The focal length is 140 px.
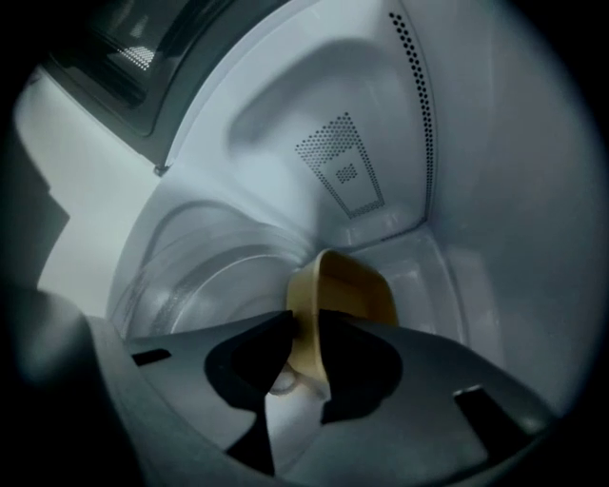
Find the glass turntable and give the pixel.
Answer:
(199, 276)

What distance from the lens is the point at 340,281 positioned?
158 millimetres

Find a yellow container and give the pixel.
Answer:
(348, 291)

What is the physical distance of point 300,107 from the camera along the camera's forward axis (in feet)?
0.29

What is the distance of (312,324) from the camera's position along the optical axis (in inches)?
3.69
